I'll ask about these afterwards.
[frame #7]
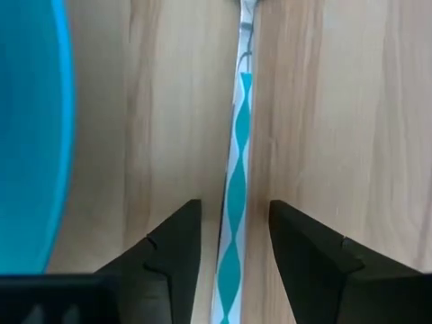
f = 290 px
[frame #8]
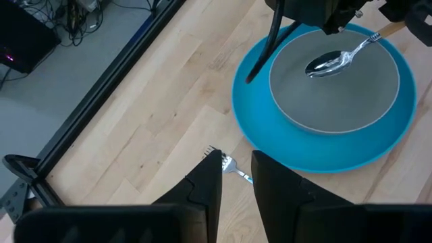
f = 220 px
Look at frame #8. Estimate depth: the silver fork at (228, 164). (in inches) 13.7 in
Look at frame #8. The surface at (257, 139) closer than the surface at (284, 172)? No
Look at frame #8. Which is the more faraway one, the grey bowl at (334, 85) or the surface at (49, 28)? The surface at (49, 28)
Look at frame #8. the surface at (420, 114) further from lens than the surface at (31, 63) No
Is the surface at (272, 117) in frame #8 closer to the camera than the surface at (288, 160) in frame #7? No
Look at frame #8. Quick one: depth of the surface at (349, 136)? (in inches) 12.0 in
